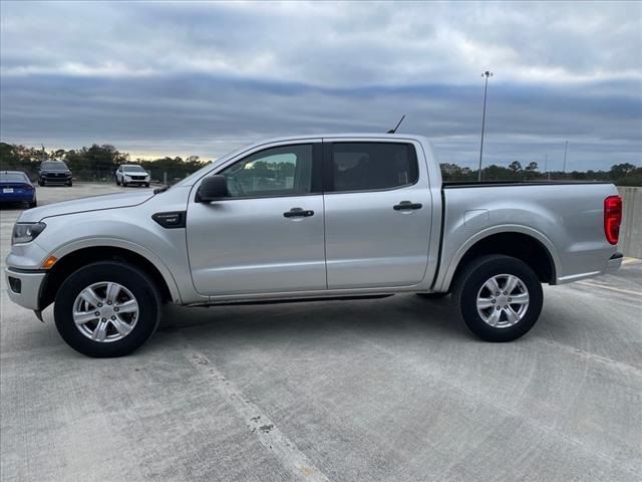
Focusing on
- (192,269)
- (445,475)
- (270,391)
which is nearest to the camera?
(445,475)

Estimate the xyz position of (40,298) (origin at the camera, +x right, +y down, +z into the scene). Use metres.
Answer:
(-2.34, 0.48, 4.39)

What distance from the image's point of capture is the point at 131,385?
3.93m

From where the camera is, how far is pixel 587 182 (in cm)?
492

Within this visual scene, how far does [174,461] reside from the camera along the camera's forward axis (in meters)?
2.92

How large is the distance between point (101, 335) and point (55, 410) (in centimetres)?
92

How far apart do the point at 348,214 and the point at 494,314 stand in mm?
1599

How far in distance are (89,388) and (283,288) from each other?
5.57ft

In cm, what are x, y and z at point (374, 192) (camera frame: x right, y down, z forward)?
(48, -43, 467)

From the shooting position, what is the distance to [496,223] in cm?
468

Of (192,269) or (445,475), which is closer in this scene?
(445,475)

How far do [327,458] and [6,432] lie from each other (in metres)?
2.01

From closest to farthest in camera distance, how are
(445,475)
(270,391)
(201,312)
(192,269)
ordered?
(445,475) < (270,391) < (192,269) < (201,312)

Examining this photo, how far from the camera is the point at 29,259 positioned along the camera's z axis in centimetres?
434

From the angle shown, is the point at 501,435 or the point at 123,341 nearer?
the point at 501,435

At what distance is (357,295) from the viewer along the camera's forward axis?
4805mm

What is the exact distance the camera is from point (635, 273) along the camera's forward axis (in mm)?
8336

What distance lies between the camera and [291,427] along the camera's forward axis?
3.26 m

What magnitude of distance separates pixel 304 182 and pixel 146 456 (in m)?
2.57

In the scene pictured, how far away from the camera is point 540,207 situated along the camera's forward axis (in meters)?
4.74

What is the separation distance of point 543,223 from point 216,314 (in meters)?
3.43

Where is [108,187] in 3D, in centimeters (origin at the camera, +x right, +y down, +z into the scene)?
(-1419, -359, 3516)

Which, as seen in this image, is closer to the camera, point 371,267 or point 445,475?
point 445,475
